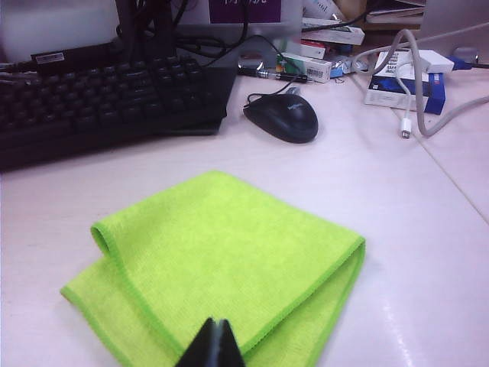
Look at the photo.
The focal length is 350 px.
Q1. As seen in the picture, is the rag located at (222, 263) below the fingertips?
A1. no

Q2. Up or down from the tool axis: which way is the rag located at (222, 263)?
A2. down

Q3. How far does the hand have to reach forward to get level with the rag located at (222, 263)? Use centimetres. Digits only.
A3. 12.3

